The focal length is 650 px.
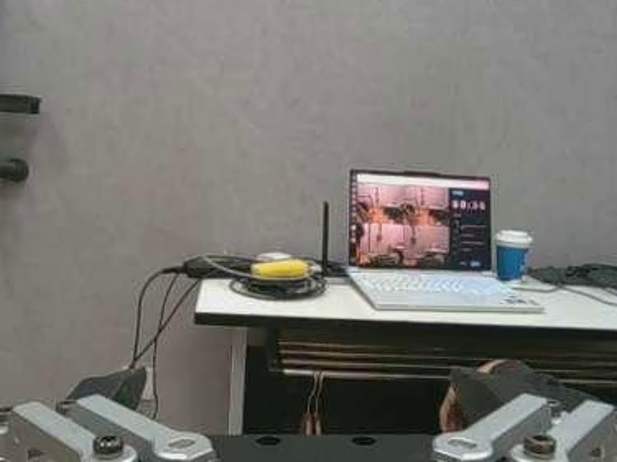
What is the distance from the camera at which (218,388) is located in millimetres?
1721

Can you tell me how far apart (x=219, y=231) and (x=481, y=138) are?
725mm

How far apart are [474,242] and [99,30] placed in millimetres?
1055

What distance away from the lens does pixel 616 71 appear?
1727 mm

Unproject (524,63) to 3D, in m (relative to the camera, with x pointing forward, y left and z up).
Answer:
(1.699, -0.555, 0.435)

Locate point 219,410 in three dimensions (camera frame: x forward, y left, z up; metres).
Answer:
(1.729, 0.240, -0.484)

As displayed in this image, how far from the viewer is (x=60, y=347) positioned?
66.01 inches

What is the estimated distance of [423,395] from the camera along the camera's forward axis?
1438 millimetres

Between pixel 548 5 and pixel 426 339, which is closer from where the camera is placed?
pixel 426 339

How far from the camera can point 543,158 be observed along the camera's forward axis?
1742 mm

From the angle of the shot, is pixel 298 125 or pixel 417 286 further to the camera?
pixel 298 125

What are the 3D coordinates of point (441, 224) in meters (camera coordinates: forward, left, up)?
(1.545, -0.312, 0.016)

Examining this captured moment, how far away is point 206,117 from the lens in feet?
5.360

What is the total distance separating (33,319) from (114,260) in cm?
26.8

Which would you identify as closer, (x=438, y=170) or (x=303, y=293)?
(x=303, y=293)

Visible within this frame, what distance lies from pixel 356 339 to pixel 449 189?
475 millimetres

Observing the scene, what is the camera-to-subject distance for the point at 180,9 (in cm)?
158.9

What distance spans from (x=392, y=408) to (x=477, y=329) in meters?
0.292

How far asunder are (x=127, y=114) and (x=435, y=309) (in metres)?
0.900

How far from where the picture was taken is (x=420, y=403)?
142.7cm

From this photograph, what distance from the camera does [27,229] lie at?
1624 mm
